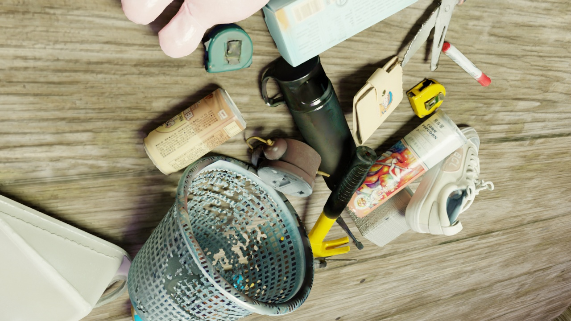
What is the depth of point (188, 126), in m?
0.471
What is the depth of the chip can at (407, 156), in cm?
69.0
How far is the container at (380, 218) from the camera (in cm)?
76.4
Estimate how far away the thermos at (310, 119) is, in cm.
58.4
